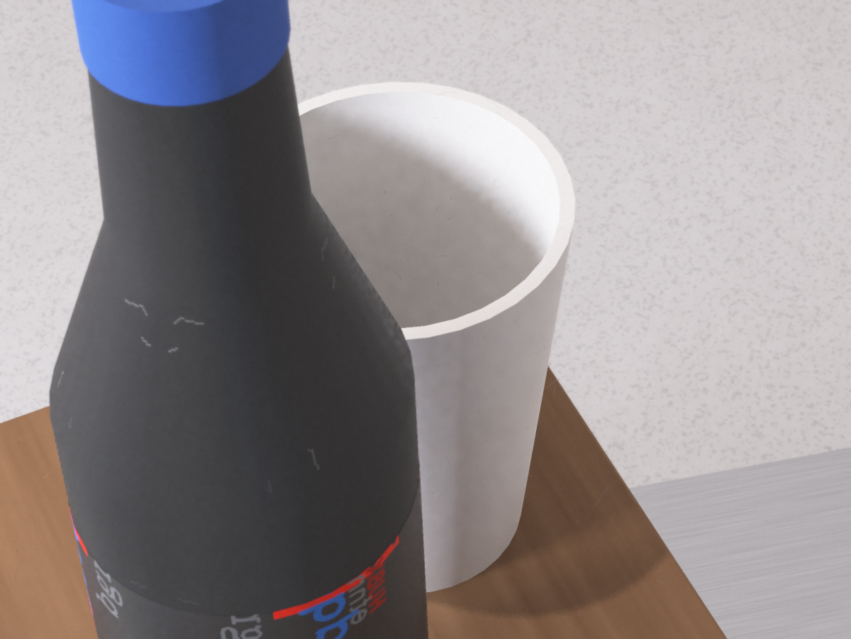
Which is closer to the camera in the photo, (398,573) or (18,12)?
(398,573)

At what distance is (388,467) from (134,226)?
6.4 centimetres

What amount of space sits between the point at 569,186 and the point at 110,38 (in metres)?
0.176

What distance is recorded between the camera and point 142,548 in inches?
15.95

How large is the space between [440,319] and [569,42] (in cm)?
130.3

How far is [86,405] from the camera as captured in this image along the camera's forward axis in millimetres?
398

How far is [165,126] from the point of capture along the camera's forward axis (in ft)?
1.160

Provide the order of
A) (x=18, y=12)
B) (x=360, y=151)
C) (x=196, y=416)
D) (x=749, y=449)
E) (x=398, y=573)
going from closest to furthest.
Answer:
(x=196, y=416), (x=398, y=573), (x=360, y=151), (x=749, y=449), (x=18, y=12)

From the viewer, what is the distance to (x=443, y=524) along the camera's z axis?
21.06 inches

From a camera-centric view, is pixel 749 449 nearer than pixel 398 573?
No

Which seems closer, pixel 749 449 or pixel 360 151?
pixel 360 151

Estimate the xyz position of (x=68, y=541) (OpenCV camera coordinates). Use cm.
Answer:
(-8.0, 5.0, 56.9)

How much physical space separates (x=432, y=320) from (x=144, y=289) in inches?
7.51

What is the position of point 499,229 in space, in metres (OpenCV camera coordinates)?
(0.016, -0.019, 0.537)

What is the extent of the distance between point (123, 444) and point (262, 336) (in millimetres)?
31

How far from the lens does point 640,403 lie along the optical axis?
1.615m

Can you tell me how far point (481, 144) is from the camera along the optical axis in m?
0.527

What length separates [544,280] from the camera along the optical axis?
0.489 metres

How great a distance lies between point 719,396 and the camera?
1.617m

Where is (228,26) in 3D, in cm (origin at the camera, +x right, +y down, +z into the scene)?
(-2.7, -3.9, 34.2)

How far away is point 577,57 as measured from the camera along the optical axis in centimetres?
183.6

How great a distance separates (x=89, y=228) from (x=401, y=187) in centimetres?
121.5

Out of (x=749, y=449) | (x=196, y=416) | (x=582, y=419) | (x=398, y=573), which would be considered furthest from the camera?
(x=749, y=449)
